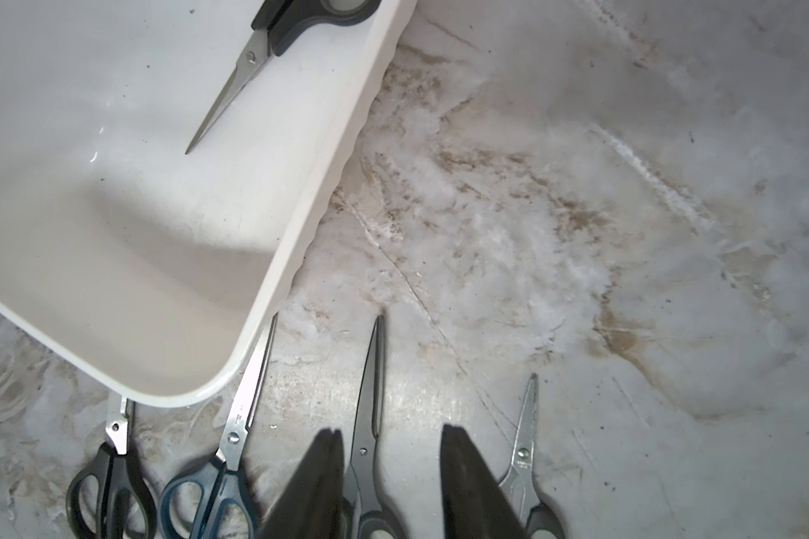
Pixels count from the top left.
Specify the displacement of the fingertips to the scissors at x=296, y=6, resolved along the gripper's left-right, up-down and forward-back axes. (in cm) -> Left by 4.8 cm / up by 9.5 cm / forward by 14.7 cm
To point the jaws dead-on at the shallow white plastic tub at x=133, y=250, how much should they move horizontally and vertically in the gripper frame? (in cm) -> Left by 15.8 cm / down by 2.5 cm
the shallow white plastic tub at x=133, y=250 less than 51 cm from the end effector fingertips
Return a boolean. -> True
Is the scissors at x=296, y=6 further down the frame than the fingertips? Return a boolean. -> False
